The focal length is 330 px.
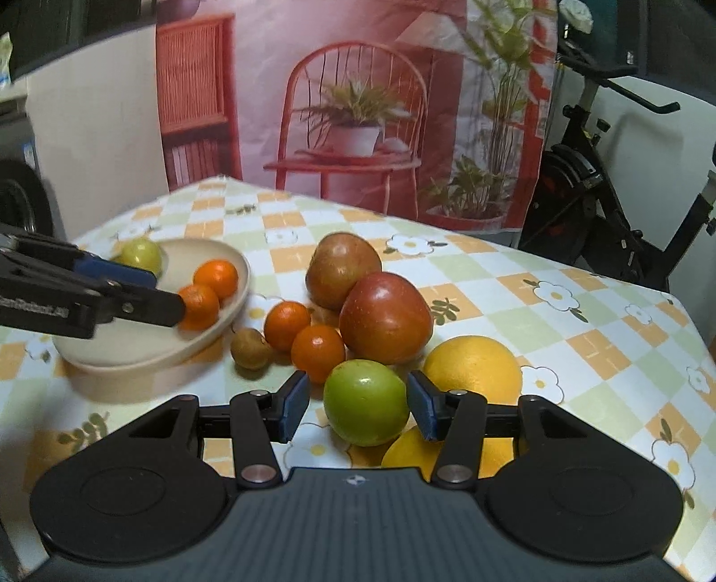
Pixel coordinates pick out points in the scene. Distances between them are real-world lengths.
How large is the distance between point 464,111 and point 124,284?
1036mm

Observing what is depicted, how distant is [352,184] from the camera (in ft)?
3.063

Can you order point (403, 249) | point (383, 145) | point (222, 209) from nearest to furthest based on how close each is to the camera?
point (403, 249)
point (222, 209)
point (383, 145)

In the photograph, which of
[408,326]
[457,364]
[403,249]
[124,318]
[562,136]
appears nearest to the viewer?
[124,318]

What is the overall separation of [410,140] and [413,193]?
6.73 inches

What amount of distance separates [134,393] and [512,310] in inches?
12.79

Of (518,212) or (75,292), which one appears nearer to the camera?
(75,292)

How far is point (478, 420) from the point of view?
0.077 meters

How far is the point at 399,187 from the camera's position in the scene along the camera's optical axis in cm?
97.9

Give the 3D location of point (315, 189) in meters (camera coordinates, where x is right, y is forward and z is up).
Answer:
(-0.116, 0.915, 0.300)

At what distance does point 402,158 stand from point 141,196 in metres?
0.940

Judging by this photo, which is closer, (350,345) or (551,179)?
(350,345)

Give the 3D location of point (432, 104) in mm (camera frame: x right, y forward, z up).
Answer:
(225, 848, 557)

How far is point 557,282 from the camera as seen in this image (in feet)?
1.116

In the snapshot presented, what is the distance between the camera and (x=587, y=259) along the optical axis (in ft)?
3.420

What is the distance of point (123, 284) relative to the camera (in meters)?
0.137

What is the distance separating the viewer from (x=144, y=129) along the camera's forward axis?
0.888 m

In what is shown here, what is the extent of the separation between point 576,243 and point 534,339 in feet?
3.492

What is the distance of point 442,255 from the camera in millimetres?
375

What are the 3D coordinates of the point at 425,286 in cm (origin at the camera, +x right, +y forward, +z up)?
(6.7, 32.0, 0.9)

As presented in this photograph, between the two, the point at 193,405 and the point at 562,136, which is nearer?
the point at 193,405

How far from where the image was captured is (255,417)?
0.080m

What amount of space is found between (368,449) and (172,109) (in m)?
0.872
